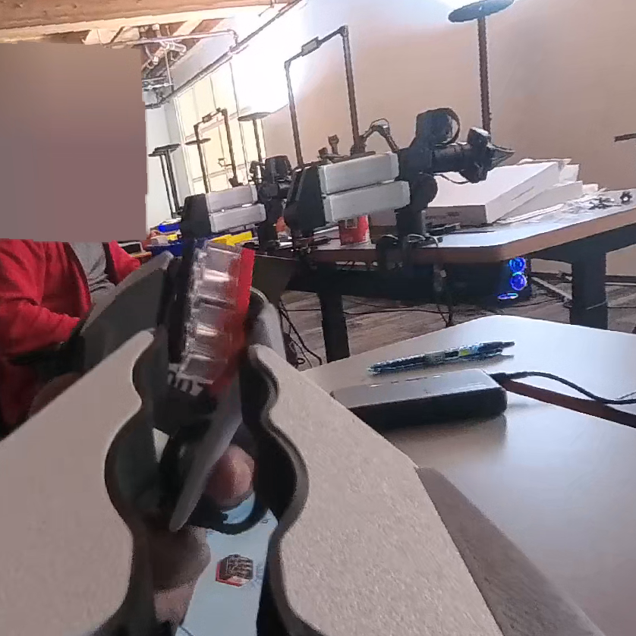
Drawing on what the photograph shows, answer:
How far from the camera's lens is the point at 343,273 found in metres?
1.761

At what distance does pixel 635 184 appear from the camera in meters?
4.116

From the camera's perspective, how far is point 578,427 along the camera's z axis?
457 millimetres

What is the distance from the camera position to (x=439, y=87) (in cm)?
509.0

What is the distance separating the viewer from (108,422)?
9.7 cm

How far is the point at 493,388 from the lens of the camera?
0.489 m

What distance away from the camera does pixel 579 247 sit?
4.680 feet

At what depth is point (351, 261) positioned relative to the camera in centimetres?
159.4

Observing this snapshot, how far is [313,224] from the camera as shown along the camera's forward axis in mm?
1347
